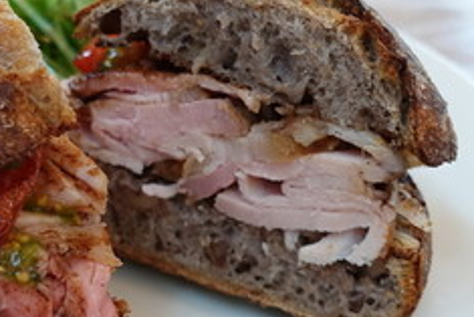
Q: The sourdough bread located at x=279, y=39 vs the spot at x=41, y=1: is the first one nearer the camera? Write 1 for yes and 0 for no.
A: 1
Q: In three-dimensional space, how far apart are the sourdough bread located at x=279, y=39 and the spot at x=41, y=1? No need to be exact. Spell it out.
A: fifteen centimetres
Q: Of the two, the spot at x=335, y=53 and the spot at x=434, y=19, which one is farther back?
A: the spot at x=434, y=19
